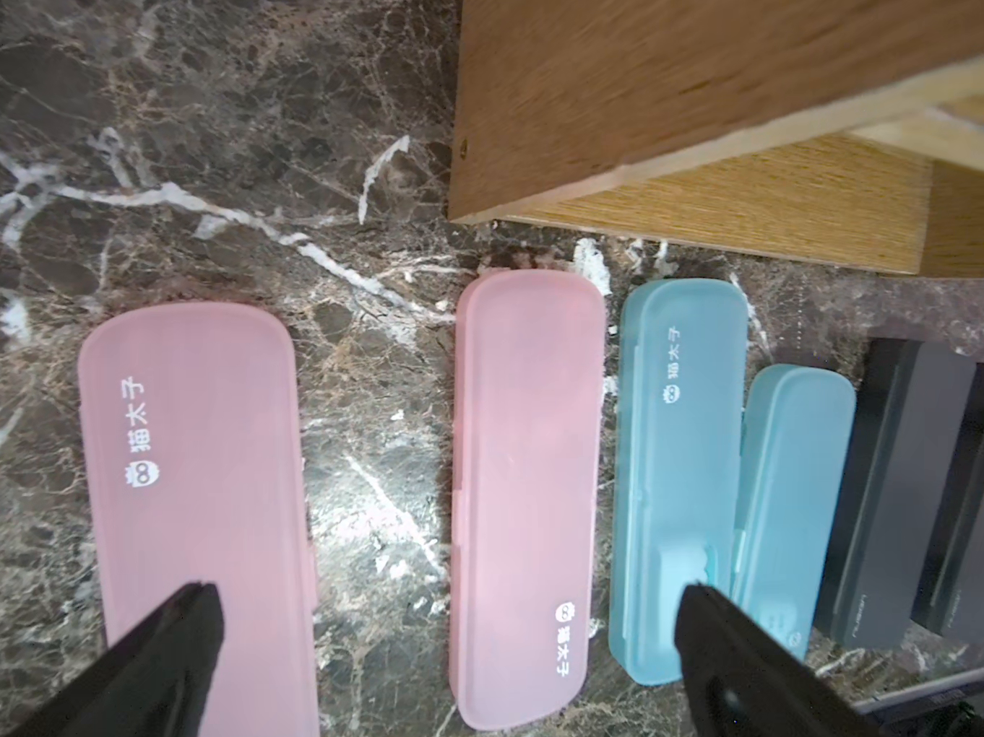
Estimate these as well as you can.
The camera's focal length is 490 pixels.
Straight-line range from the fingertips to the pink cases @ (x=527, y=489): 0.148 m.
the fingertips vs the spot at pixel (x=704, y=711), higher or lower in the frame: Higher.
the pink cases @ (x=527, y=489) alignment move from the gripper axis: 0.039 m to the right, 0.082 m down.
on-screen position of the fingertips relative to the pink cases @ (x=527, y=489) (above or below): Below.
